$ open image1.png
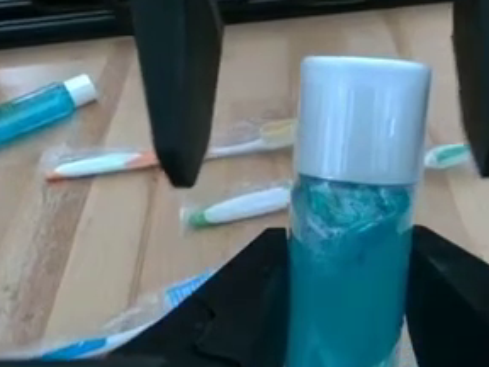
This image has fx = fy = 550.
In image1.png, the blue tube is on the right.
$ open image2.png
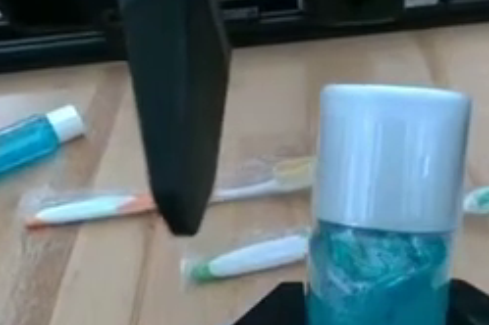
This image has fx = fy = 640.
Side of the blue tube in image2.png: right.
